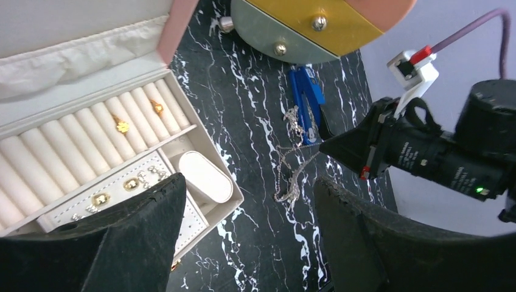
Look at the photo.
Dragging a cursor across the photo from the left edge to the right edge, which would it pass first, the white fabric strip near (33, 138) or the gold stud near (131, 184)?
The white fabric strip
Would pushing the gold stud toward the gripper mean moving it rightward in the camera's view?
Yes
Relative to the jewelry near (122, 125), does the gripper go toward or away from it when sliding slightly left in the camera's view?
Toward
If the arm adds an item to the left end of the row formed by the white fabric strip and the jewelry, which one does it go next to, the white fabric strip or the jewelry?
The white fabric strip
